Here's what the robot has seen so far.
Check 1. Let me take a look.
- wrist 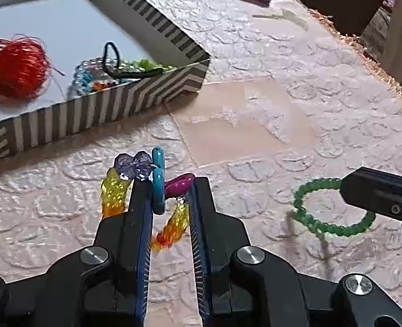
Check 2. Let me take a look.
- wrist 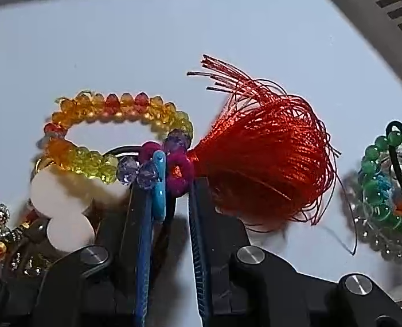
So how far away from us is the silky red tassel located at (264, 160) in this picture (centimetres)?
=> 13.3
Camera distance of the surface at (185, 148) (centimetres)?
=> 13.9
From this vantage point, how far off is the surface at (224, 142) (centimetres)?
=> 13.8
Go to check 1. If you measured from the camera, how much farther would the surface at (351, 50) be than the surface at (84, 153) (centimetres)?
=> 24.5
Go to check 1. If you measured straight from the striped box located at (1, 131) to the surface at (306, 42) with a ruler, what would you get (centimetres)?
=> 41.0
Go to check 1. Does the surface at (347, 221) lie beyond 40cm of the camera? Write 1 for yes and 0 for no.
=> 0
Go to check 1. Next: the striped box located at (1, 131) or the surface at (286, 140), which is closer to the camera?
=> striped box located at (1, 131)
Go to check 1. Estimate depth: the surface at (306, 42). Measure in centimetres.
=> 46.0
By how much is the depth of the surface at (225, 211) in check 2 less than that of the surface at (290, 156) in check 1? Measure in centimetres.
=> 15.6
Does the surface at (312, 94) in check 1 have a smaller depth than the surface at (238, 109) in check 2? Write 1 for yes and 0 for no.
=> 0
